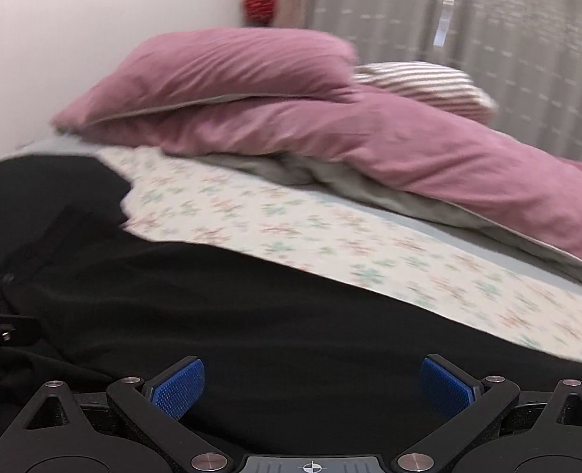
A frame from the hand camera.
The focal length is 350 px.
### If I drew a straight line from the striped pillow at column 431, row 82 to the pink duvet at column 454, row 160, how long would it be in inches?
Around 16.7 inches, point to point.

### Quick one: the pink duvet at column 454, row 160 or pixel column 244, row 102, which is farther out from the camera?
The farther one is pixel column 244, row 102.

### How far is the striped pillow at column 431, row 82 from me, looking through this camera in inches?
Approximately 34.0 inches.

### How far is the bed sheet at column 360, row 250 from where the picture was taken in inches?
Its depth is about 18.7 inches.

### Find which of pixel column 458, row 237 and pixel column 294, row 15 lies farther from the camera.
Pixel column 294, row 15 lies farther out.

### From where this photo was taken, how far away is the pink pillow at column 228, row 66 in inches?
The camera is 25.1 inches from the pink pillow at column 228, row 66.

